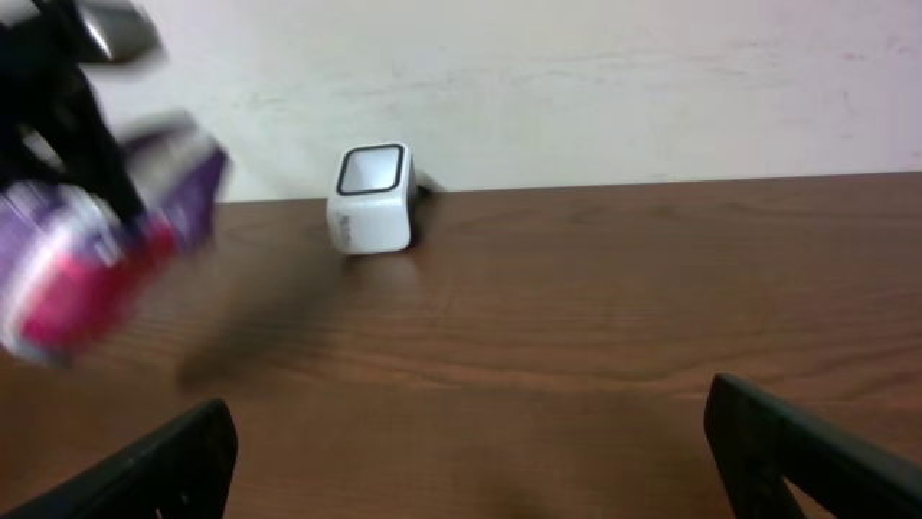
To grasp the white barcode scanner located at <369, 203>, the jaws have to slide left.
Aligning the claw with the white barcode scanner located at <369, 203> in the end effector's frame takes 9.3cm left and 7.9cm down.
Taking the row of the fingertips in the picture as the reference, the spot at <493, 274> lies above it.
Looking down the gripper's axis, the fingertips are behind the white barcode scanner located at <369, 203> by 39.1cm.
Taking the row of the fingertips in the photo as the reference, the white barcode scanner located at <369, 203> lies above it.
